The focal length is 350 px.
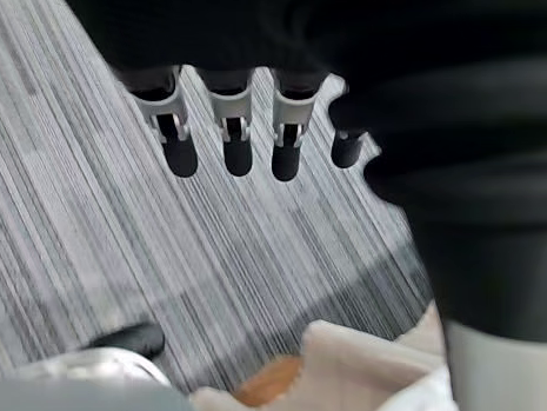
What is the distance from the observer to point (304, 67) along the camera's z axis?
0.307 ft

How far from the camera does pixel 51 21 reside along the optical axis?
24.68 inches

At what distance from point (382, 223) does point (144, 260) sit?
1.615ft

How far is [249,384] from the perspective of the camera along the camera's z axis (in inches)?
22.29

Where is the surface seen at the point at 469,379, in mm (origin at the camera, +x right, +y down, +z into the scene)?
(39, 34, 71)

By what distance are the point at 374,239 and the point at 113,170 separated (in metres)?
0.527

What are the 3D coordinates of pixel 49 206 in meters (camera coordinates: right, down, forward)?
(-0.348, 0.002, 0.547)

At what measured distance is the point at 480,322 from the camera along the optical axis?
6.6cm

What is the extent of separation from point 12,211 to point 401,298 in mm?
715

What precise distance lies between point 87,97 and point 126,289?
0.338 meters

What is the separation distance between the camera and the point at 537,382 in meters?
0.063

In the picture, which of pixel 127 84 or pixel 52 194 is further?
pixel 52 194

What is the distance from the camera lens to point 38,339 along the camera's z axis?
19.61 inches

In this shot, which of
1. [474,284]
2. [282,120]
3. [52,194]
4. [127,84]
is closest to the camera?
[474,284]

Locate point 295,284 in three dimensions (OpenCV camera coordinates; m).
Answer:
(0.041, 0.148, 0.669)

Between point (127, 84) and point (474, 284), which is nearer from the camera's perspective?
point (474, 284)

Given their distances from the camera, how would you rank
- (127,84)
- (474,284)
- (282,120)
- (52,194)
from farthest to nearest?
(52,194), (282,120), (127,84), (474,284)

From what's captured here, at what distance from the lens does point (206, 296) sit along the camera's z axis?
0.606 metres

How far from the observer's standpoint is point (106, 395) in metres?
0.165

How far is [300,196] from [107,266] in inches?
14.74

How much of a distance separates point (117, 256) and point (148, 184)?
132 millimetres

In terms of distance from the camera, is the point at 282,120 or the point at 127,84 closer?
the point at 127,84

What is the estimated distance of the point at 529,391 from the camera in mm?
64
